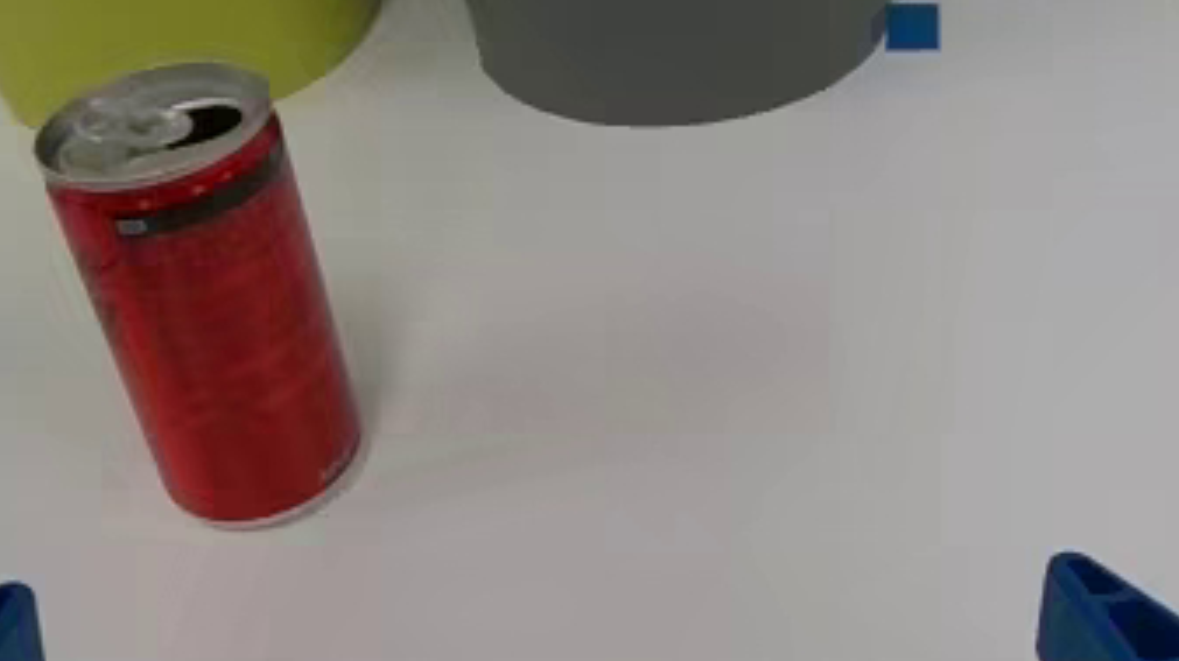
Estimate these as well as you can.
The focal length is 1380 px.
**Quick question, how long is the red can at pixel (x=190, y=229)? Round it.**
11 cm

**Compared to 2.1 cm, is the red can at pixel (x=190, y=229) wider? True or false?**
true

